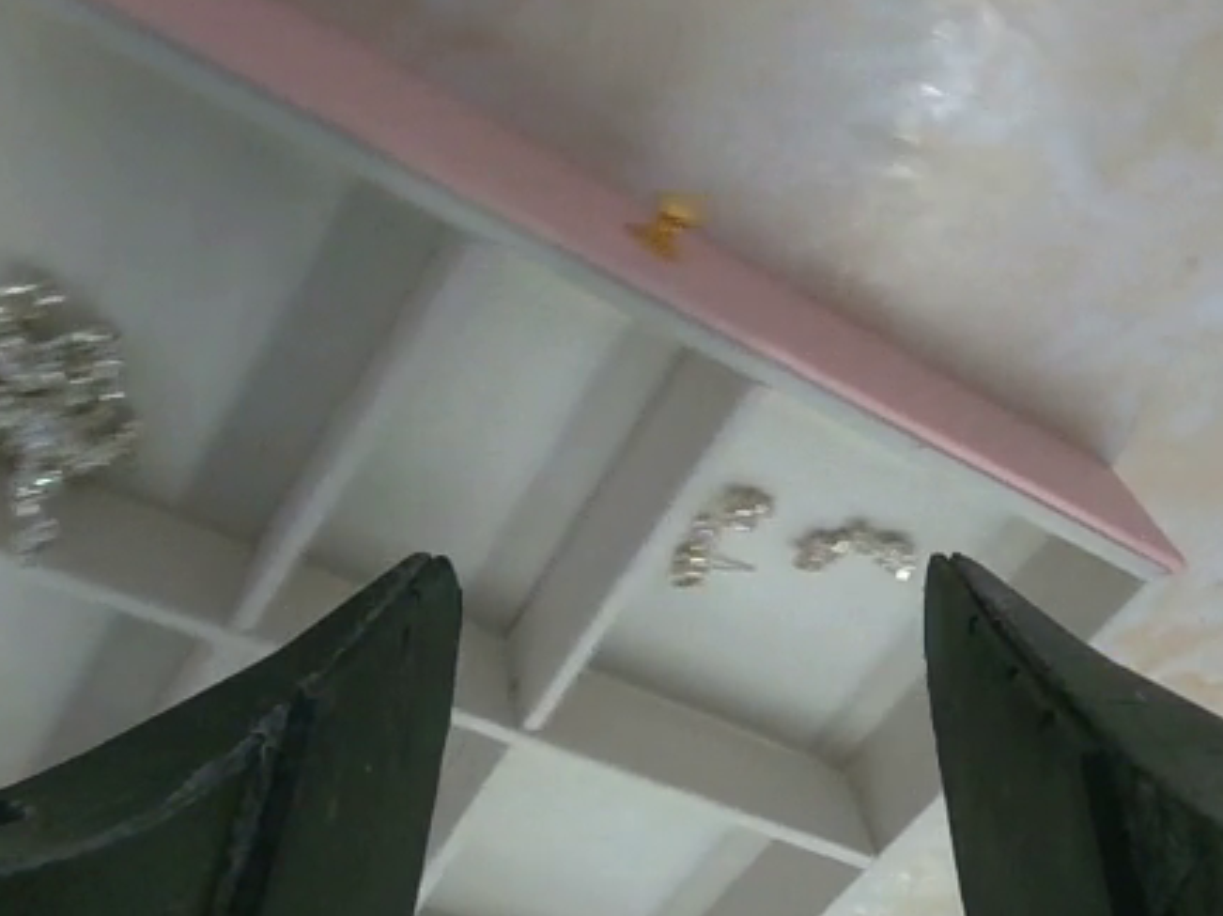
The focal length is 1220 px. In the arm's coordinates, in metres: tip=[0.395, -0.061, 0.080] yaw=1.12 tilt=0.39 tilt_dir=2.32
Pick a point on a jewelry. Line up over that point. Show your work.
Jewelry: at (7, 390)
Spot straight below the gripper: (631, 355)
Error right in the picture ~ -0.094 m
Error up in the picture ~ 0.007 m, ignoring height (the point only appears below the landing spot because of the viewpoint)
Picture right, in the arm's axes = (cos(yaw), sin(yaw)) = (cos(1.12), sin(1.12)) = (0.436, 0.900)
Picture up, in the arm's axes = (-sin(yaw), cos(yaw)) = (-0.900, 0.436)
Move = error right * picture right + error up * picture up = -0.094 * (0.436, 0.900) + 0.007 * (-0.900, 0.436) = (-0.047, -0.082) m
Goal = tip + move = (0.395, -0.061) + (-0.047, -0.082) = (0.348, -0.143) m
Distance to move = sqrt((-0.047)**2 + (-0.082)**2) = 0.095 m
Lined up before the move (within 0.02 m)? 0.095 >= 0.02, so no
